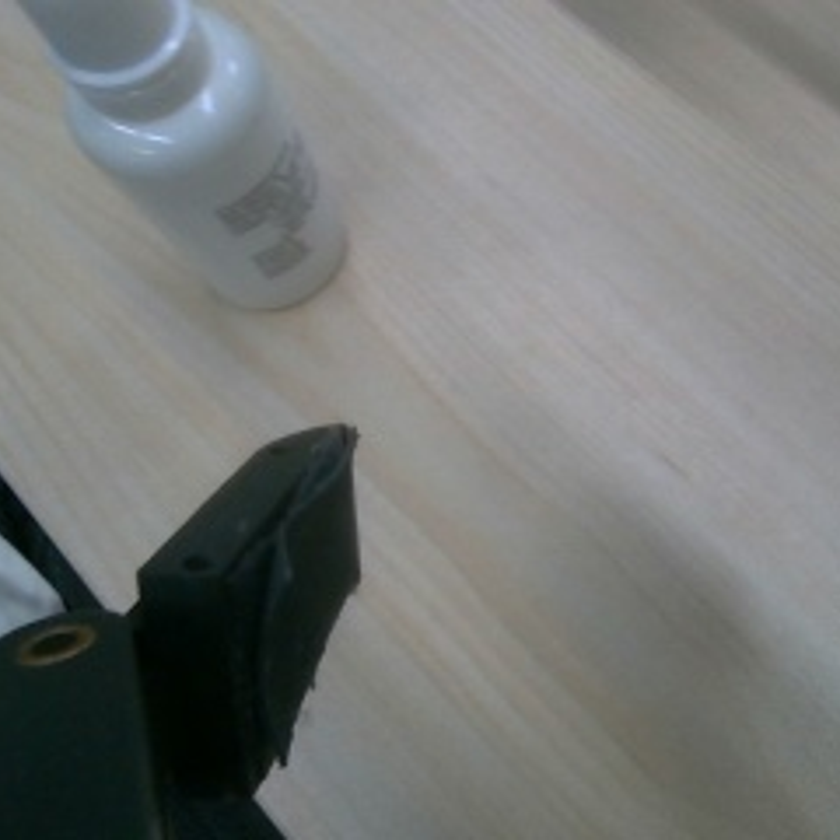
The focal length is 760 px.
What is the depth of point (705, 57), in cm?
17.1
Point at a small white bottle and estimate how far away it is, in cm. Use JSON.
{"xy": [180, 120], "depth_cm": 10.8}
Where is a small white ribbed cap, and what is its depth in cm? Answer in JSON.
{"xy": [113, 40], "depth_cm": 9.6}
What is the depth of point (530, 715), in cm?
13.4
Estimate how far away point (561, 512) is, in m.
0.144
